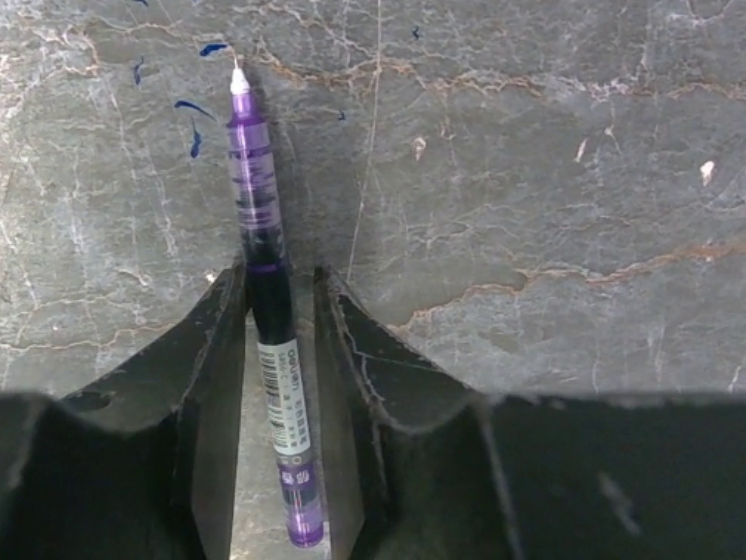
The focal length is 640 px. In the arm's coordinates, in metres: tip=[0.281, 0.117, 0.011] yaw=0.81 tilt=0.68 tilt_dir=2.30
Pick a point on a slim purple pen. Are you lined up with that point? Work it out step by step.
Slim purple pen: at (251, 175)
Going straight down, the gripper lands at: (279, 279)
Error right in the picture ≈ -0.006 m
Error up in the picture ≈ 0.026 m
Picture right, in the arm's axes = (cos(yaw), sin(yaw)) = (cos(0.81), sin(0.81)) = (0.689, 0.724)
Picture up, in the arm's axes = (-sin(yaw), cos(yaw)) = (-0.724, 0.689)
Move = error right × picture right + error up × picture up = -0.006 × (0.689, 0.724) + 0.026 × (-0.724, 0.689) = (-0.023, 0.014) m
Target = tip + move = (0.281, 0.117) + (-0.023, 0.014) = (0.258, 0.131) m
Distance to move = √((-0.023)² + 0.014²) = 0.027 m
Lined up (within 0.02 m)? 0.027 ≥ 0.02, so no
